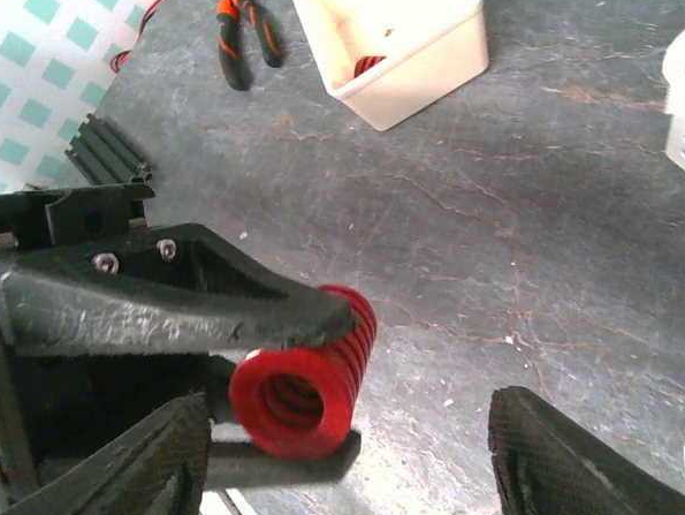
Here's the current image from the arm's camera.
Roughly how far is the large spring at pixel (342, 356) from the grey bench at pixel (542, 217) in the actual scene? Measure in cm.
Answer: Best guess: 22.5 cm.
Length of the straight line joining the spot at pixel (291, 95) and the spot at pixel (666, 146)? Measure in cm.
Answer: Straight line: 28.9 cm.
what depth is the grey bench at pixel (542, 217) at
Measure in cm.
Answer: Estimated at 28.3 cm.
